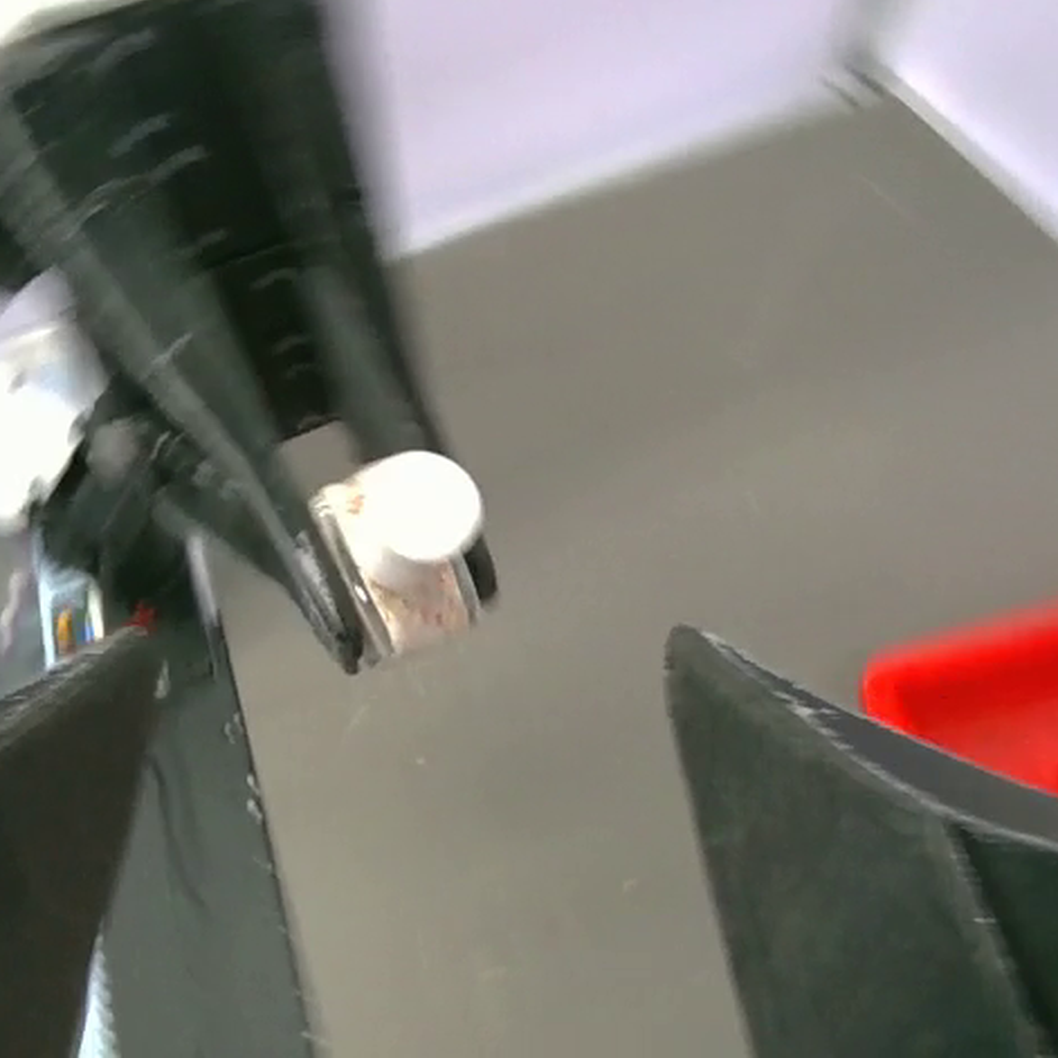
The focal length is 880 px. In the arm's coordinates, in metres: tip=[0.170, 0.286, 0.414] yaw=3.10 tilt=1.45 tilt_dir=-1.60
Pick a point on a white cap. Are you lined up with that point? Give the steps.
White cap: pixel (423, 513)
Where the gripper would land if lowered vertically: (530, 957)
Gap right in the picture: about 0.002 m
Gap up in the picture: about 0.022 m
Picture right, in the arm's axes = (cos(yaw), sin(yaw)) = (cos(3.10), sin(3.10)) = (-0.999, 0.042)
Picture up, in the arm's axes = (-sin(yaw), cos(yaw)) = (-0.042, -0.999)
Move = gap right * picture right + gap up * picture up = 0.002 * (-0.999, 0.042) + 0.022 * (-0.042, -0.999) = (-0.003, -0.022) m
Target = tip + move = (0.170, 0.286) + (-0.003, -0.022) = (0.167, 0.264) m
Length of the move = sqrt((-0.003)^2 + (-0.022)^2) = 0.022 m
Lined up (within 0.02 m)? 0.022 >= 0.02, so no
